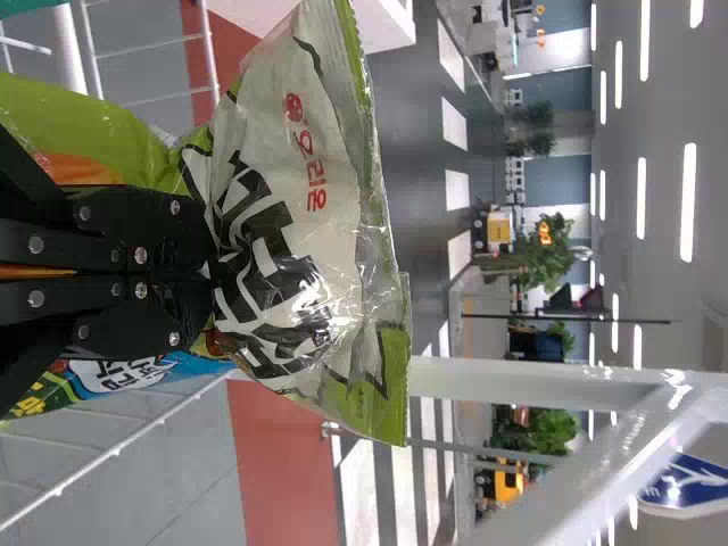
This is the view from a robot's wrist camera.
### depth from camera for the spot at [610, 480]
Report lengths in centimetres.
It's about 12.3 centimetres away.

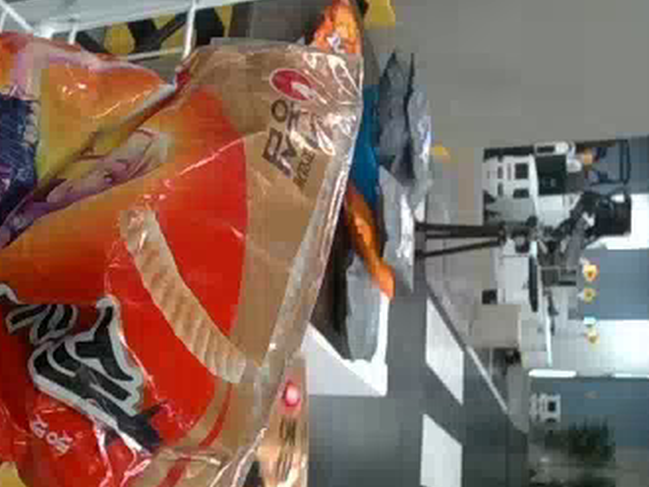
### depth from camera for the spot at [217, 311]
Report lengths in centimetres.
It's about 14.7 centimetres away.

